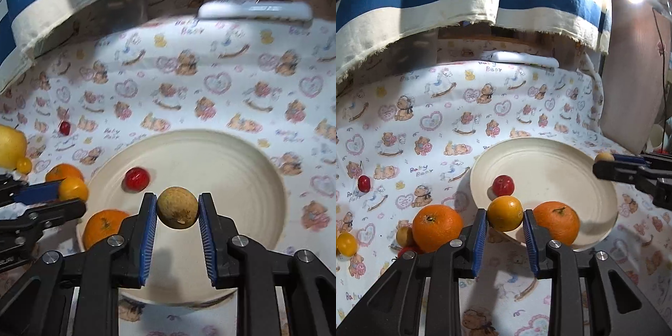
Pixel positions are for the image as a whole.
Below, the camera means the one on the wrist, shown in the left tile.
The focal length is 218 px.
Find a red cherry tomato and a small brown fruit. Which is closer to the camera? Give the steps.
Red cherry tomato: pixel (137, 178), depth: about 22.1 cm
Small brown fruit: pixel (178, 207), depth: about 10.9 cm
Depths: 10.9 < 22.1
Answer: small brown fruit
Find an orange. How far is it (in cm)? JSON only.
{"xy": [104, 227], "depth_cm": 15.2}
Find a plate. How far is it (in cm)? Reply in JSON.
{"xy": [248, 152], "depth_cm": 22.3}
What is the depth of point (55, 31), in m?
0.33
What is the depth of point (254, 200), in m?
0.19
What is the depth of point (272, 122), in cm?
28.4
